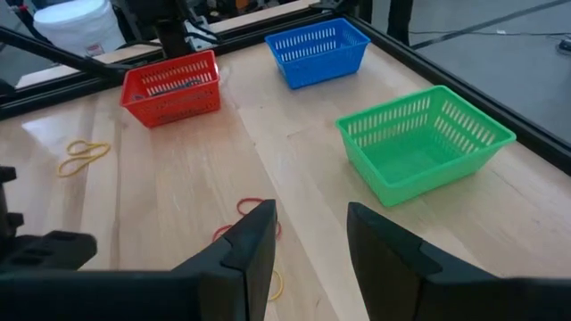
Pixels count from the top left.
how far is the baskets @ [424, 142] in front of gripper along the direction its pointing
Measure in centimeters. 26.5 centimeters
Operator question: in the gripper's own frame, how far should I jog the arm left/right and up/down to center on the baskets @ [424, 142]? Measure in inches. right by 6.6 inches, down by 2.0 inches
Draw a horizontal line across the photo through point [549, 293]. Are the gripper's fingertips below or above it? above
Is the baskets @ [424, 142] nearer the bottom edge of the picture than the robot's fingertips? no
